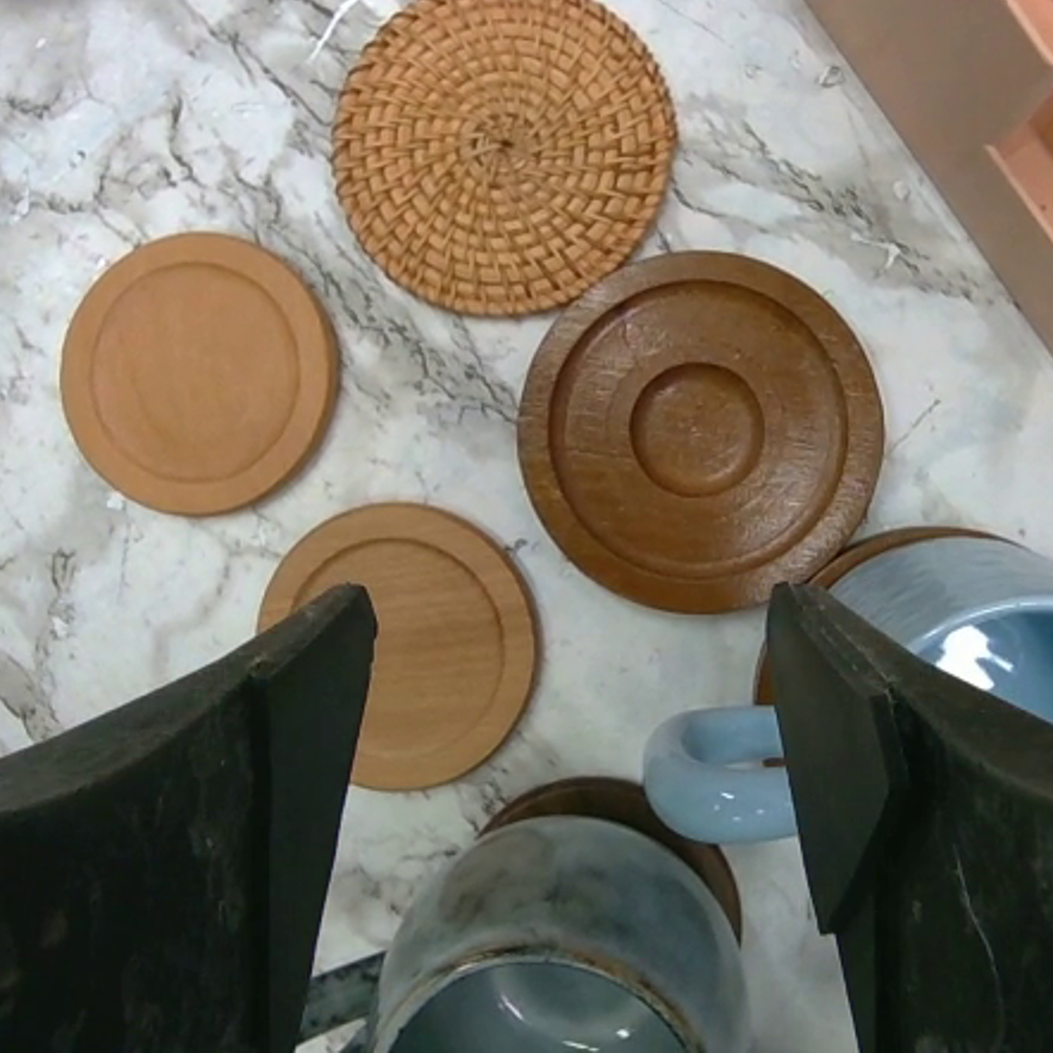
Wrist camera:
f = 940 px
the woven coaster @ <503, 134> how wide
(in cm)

10.5 cm

